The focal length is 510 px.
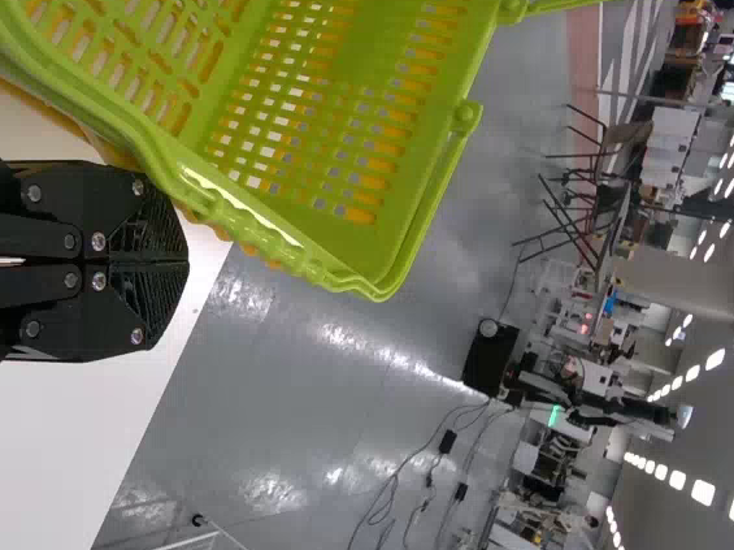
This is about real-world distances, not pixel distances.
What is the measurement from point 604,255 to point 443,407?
180.5 cm

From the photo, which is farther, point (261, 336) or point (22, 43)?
point (261, 336)

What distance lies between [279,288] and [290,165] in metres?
1.465

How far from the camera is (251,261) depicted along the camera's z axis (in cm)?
162.7

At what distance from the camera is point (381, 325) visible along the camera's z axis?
2620 mm

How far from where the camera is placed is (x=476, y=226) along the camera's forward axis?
344.0cm

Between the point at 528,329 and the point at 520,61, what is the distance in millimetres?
3779

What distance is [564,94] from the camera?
445.9cm

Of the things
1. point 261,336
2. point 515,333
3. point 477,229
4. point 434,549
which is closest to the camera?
point 261,336

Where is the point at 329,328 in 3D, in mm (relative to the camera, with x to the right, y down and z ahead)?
(-160, 225, 2178)

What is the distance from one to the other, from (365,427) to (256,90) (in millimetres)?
2667

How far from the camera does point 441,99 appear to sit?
1.089 ft

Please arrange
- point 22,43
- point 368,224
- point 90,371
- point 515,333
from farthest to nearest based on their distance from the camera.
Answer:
point 515,333
point 90,371
point 368,224
point 22,43

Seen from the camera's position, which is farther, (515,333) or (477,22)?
(515,333)

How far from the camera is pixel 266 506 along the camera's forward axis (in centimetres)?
217.6

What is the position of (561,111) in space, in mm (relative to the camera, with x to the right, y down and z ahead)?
(1755, -1482, 4578)

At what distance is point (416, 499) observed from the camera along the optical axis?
4.228 m

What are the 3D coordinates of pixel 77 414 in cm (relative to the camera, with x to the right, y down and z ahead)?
(-22.9, 11.0, 40.1)

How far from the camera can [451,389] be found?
4.127 m

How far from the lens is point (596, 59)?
5150mm

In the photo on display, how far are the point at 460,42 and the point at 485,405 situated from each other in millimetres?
5445

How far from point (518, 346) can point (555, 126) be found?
6.439ft

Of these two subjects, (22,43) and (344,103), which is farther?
(344,103)
